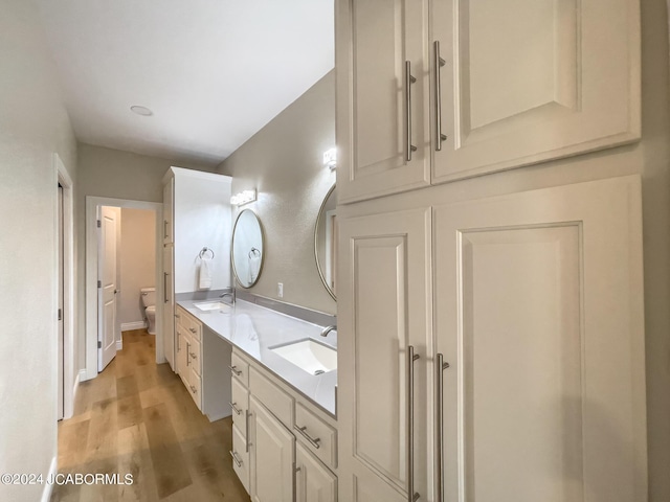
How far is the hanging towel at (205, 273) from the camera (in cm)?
332.0
